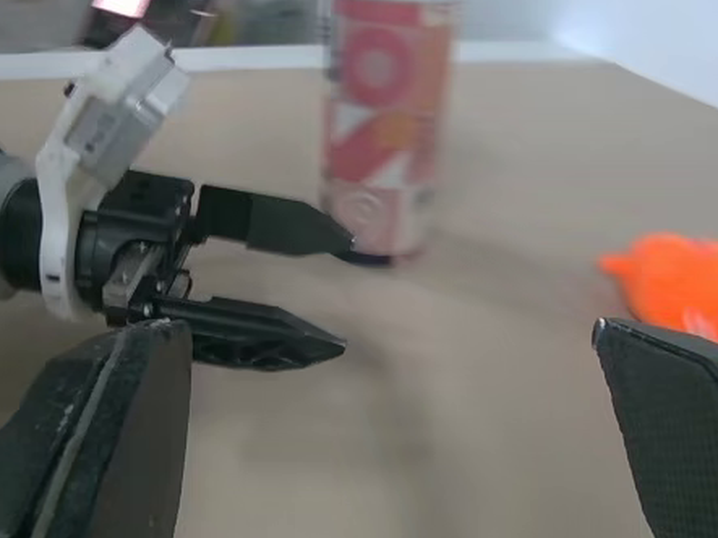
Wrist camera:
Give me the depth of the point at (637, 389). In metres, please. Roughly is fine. approximately 0.09 metres
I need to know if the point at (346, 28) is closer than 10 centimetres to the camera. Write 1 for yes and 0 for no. 0
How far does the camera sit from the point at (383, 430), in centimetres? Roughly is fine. approximately 27 centimetres
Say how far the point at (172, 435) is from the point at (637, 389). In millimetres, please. approximately 66 millimetres
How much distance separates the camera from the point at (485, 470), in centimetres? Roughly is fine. approximately 25 centimetres
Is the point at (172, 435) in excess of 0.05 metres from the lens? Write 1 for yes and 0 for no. 1
